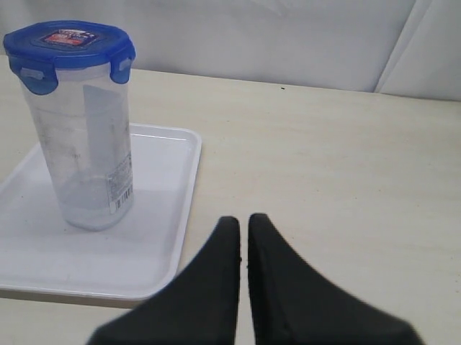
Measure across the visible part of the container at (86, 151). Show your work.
Real size ≈ 18.5 cm
Edge pixels: (59, 21), (127, 211)
Apparent size = sqrt((127 - 59)^2 + (211 - 21)^2) = 202 px
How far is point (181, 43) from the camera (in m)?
0.637
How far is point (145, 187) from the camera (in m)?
0.407
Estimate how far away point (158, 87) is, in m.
0.611
